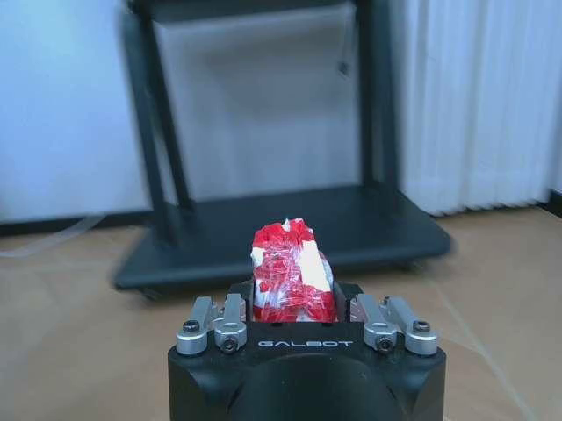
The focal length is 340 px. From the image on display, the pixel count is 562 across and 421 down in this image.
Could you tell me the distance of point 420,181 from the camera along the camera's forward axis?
0.906 m

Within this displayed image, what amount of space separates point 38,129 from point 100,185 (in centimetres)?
23.4

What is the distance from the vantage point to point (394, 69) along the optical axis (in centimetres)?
69.7

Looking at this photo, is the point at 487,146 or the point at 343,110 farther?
the point at 343,110

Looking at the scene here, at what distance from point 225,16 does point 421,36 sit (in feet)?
1.505

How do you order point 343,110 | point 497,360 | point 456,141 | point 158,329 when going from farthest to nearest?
1. point 343,110
2. point 456,141
3. point 158,329
4. point 497,360

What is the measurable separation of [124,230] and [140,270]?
47.6cm

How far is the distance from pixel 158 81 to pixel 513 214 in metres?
0.989

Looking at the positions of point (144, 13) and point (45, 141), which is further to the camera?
point (45, 141)

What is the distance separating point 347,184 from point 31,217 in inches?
40.69

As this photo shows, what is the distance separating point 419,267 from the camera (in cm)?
74.9

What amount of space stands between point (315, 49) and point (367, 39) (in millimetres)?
166

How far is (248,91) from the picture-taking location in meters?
0.970

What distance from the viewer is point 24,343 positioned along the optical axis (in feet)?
2.159

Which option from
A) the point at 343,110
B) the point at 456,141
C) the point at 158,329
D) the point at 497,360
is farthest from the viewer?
the point at 343,110

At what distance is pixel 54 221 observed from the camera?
3.683 ft

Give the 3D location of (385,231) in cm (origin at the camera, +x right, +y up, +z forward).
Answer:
(23.2, -3.9, 74.0)

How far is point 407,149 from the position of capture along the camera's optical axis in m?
0.883

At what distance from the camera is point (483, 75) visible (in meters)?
0.812

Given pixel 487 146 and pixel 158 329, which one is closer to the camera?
pixel 158 329

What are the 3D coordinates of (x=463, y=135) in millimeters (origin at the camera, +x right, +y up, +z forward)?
(472, 198, 867)

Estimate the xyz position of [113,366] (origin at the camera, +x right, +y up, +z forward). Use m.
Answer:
(-0.279, -0.262, 0.582)

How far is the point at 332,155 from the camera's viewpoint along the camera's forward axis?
103.9cm
